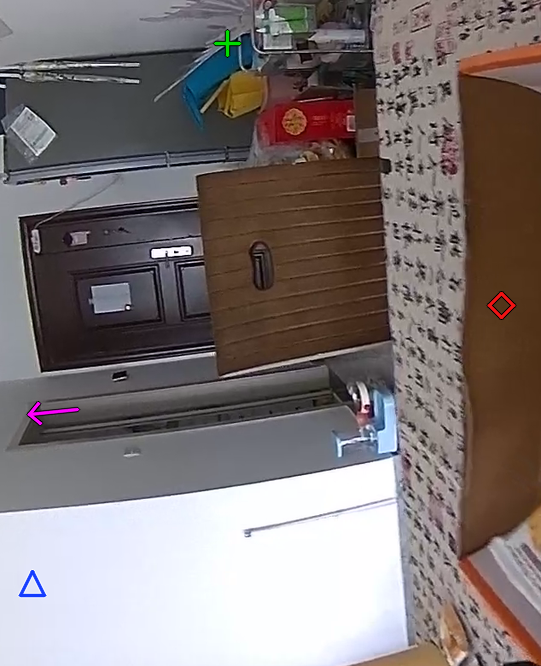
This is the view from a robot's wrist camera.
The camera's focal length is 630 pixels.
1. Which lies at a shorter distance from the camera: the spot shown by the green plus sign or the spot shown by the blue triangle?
the spot shown by the green plus sign
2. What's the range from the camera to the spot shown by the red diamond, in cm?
approximately 35 centimetres
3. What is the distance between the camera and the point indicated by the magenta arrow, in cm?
approximately 394 centimetres
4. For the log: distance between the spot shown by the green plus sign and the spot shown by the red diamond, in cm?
approximately 212 centimetres
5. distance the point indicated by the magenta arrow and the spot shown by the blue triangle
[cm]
approximately 143 centimetres
